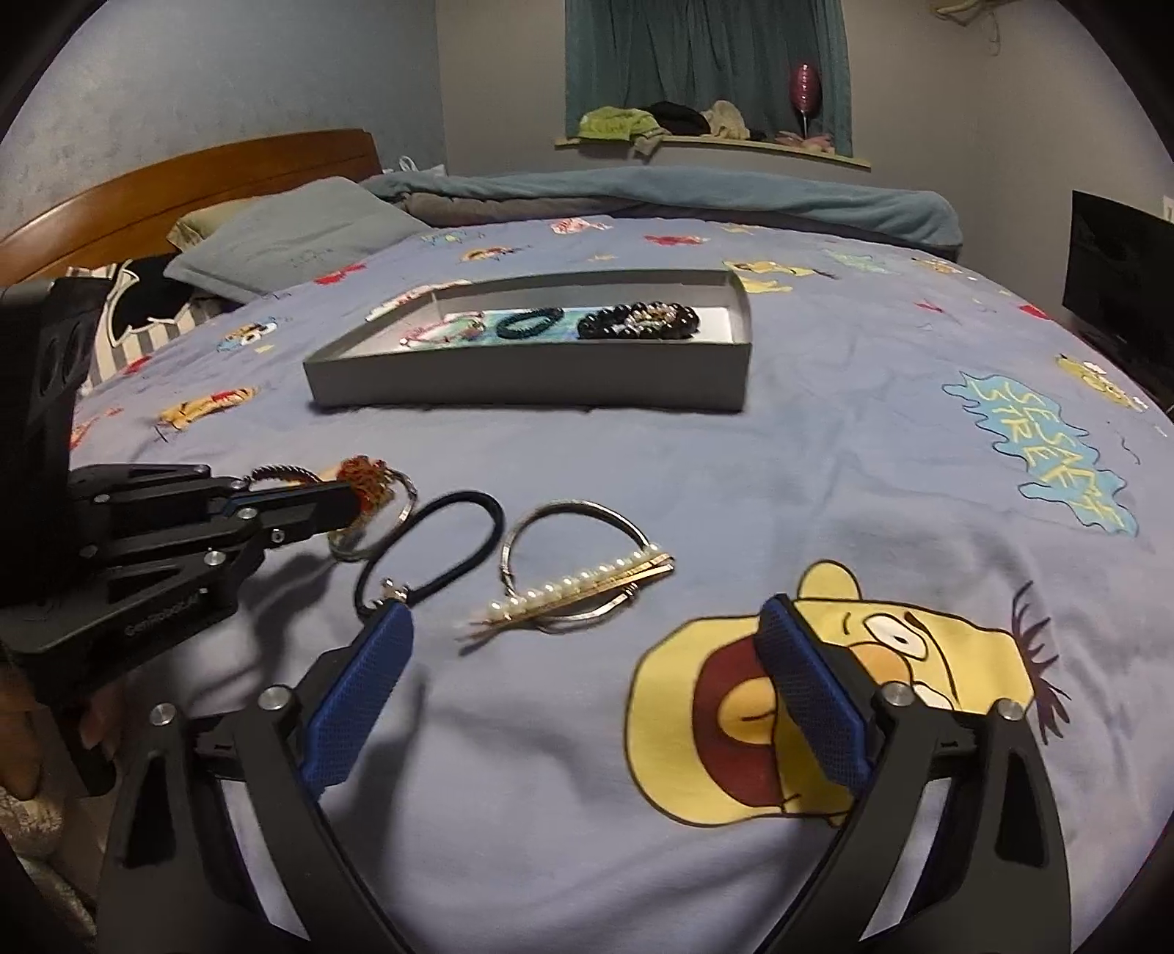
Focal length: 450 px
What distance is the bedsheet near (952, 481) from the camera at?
15.3 centimeters

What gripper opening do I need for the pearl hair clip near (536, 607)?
5.4 centimeters

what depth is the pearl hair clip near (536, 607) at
13.1 centimeters

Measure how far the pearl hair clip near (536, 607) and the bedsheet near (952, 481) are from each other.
18.7 centimeters

